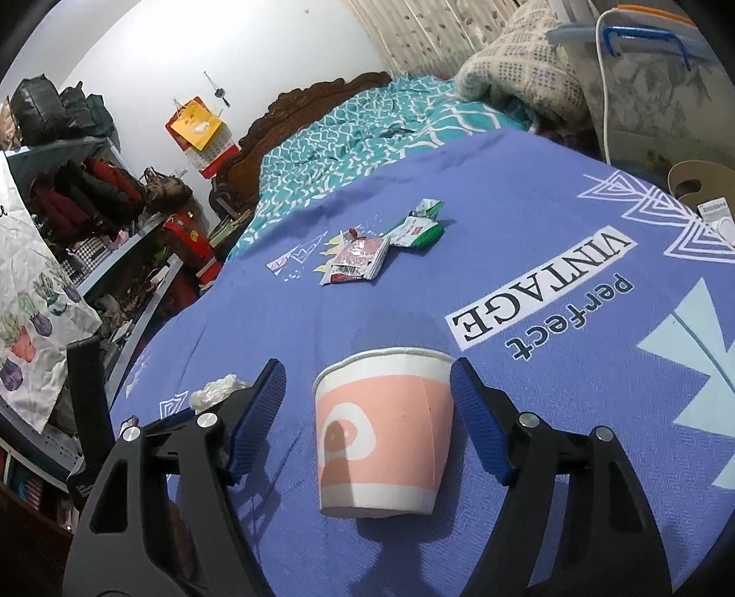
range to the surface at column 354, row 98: 69.8 in
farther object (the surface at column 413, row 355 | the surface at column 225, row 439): the surface at column 413, row 355
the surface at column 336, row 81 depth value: 70.5 in
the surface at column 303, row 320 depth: 11.9 in
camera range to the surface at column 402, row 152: 23.2 in
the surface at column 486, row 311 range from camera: 7.4 in
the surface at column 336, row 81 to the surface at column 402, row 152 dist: 73.2 in
